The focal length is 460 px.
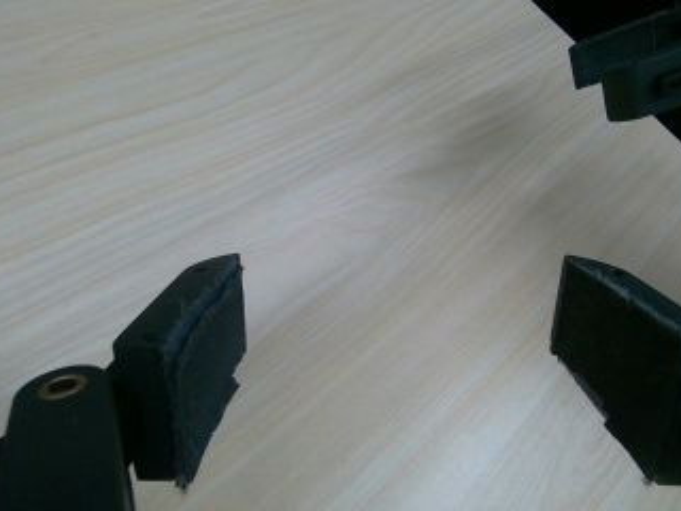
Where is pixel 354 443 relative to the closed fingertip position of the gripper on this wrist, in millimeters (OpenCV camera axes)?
(-8, 79, 99)

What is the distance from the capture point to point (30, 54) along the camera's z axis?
260mm

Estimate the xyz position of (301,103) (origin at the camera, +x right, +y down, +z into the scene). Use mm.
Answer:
(-25, -97, 297)

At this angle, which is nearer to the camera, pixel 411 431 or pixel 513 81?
pixel 411 431

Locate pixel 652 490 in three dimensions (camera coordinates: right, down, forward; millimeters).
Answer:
(168, 127, 239)

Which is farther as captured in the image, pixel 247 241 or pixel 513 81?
pixel 513 81

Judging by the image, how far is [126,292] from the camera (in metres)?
0.216

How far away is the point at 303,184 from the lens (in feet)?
0.884

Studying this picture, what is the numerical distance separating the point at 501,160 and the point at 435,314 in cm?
13.6

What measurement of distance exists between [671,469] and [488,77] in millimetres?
347

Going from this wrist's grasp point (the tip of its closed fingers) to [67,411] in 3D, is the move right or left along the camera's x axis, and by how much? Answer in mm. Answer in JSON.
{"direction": "left", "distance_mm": 50}

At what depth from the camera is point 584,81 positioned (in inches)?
9.62

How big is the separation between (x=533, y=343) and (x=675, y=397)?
0.205 metres

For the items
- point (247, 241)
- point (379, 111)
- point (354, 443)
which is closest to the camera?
point (354, 443)

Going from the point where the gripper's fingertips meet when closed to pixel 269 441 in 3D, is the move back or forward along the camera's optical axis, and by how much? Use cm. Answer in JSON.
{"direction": "forward", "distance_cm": 9.0}

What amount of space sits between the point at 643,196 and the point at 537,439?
0.740 feet

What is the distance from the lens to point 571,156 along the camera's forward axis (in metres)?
0.347

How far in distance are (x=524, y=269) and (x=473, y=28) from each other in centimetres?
22.6

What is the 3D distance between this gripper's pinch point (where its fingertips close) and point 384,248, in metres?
0.152

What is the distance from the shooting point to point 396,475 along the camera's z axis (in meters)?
0.210

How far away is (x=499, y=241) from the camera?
0.289m

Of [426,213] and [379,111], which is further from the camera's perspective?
[379,111]

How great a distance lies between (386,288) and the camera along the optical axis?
253 millimetres

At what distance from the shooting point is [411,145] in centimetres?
30.6

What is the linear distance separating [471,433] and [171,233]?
0.593 feet

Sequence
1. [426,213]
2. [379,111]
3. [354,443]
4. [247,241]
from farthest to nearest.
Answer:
[379,111] > [426,213] > [247,241] > [354,443]

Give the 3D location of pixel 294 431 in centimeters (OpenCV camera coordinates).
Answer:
(-2.0, 7.9, 20.8)
